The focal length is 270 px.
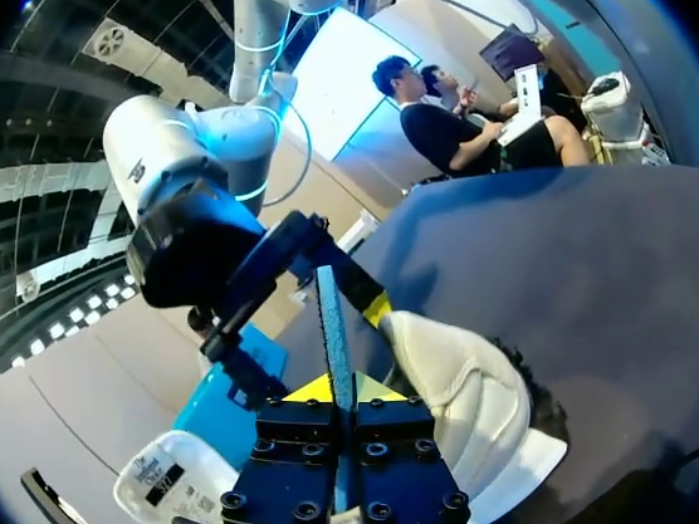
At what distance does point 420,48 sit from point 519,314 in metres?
2.223

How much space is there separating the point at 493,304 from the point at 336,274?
165 mm

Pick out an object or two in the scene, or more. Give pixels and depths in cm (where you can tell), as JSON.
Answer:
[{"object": "insole", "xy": [331, 329]}, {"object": "shoe", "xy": [475, 396], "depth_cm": 8.5}]

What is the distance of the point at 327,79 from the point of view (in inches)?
59.86

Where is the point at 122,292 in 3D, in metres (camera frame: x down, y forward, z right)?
(0.437, 3.022, -3.552)

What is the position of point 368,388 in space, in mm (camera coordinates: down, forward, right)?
(47, 90, 7)

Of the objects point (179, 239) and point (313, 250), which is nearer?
point (179, 239)

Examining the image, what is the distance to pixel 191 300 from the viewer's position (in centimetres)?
14.6

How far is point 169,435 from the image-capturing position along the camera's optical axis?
0.340 feet

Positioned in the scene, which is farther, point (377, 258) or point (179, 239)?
point (377, 258)

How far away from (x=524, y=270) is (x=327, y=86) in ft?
6.070

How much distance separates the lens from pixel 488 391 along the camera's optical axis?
0.088 m

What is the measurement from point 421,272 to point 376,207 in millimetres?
1925

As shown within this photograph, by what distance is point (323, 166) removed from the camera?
213.5 centimetres

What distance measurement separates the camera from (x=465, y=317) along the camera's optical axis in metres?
0.253

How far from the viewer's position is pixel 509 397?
8.7cm

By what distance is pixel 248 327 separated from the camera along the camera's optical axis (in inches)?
25.95

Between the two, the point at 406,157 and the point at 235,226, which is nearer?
the point at 235,226
